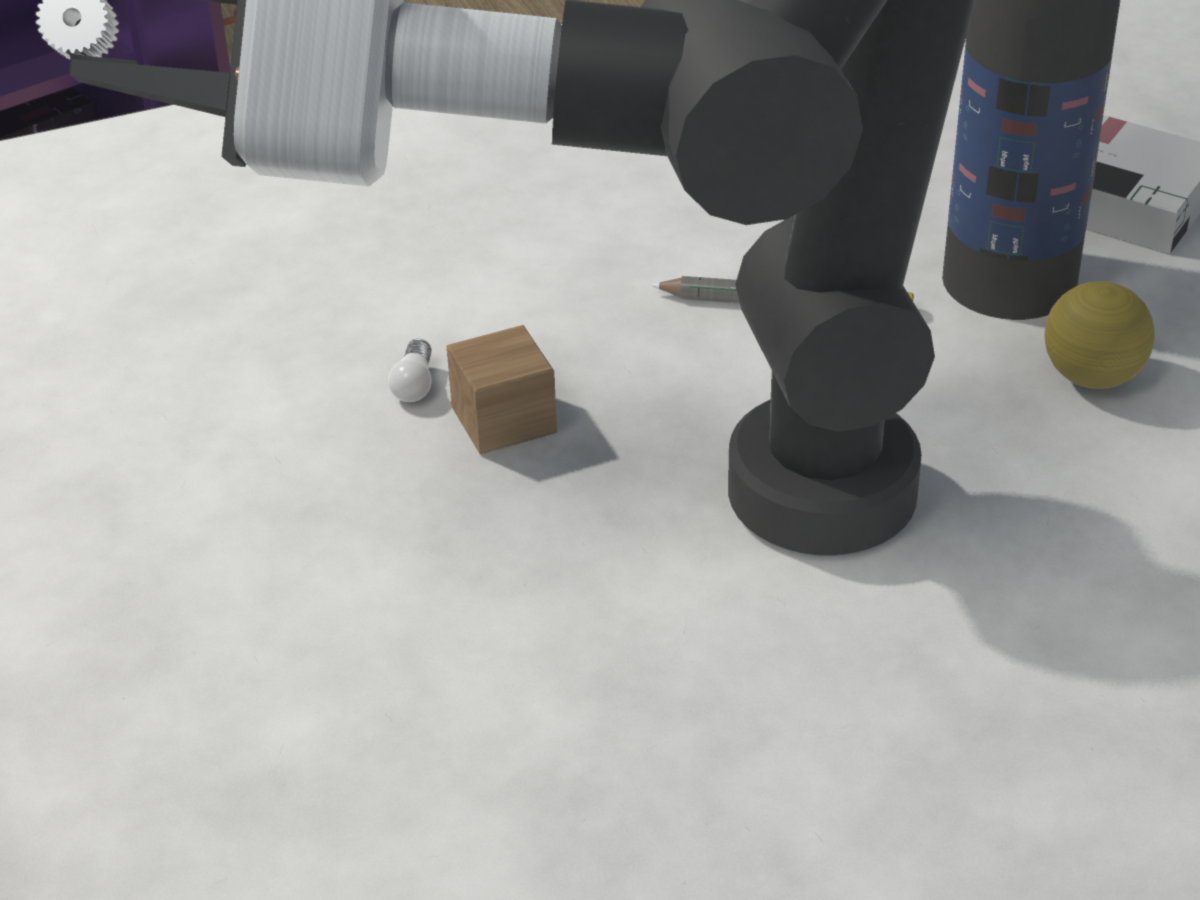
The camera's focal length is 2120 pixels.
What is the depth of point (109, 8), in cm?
81.3
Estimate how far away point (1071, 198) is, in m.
1.14
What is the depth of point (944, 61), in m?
0.89
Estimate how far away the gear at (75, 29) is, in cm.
80.5
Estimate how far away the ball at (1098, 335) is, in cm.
108.0
